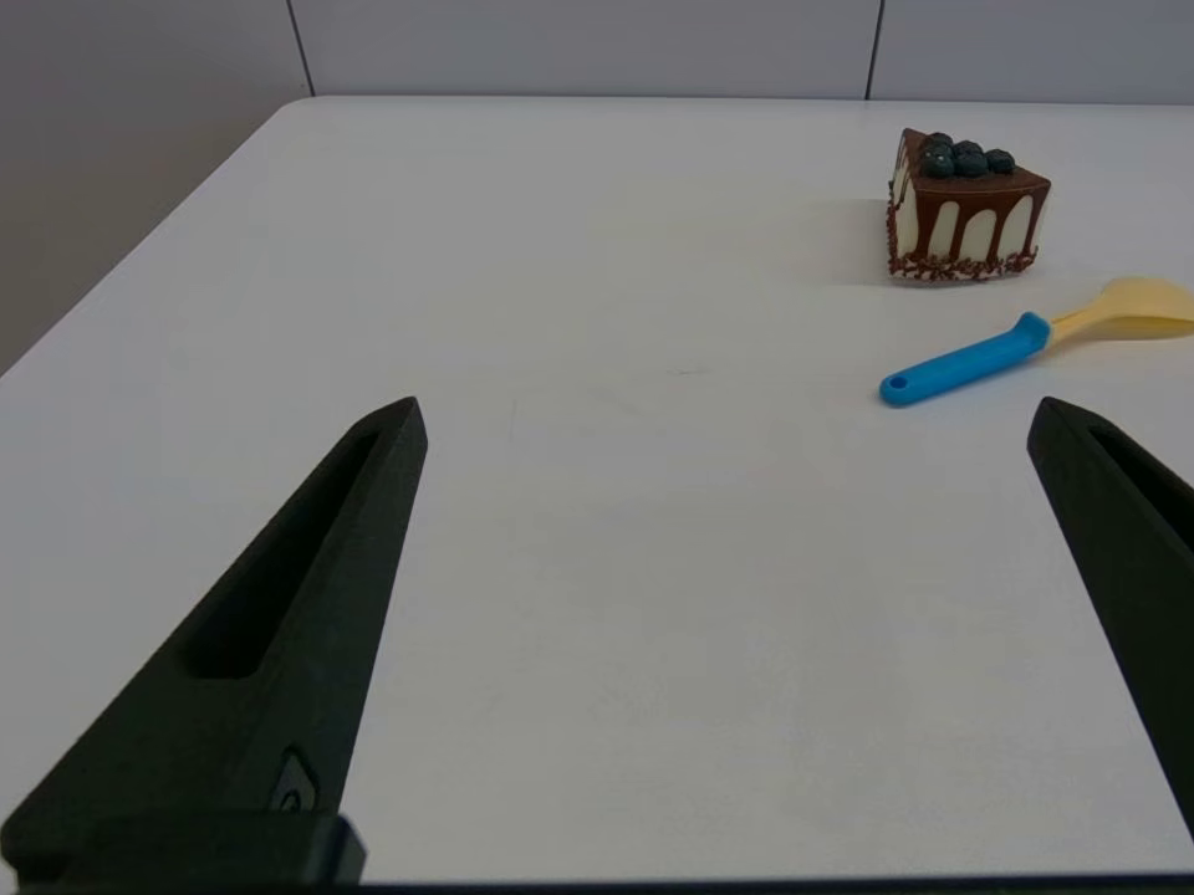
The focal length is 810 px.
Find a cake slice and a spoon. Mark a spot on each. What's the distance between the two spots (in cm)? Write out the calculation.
Cake slice: at (968, 200), depth: about 35.8 cm
Spoon: at (1144, 308), depth: about 34.7 cm
Difference across the image: about 8.9 cm
Depth difference = 35.8 - 34.7 = 1.1 cm
Straight-line distance = sqrt(difference across the image^2 + depth difference^2) = sqrt(8.9^2 + 1.1^2) = 9.0 cm
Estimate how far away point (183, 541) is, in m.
0.256
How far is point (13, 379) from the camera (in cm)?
32.0
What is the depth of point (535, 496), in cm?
27.3
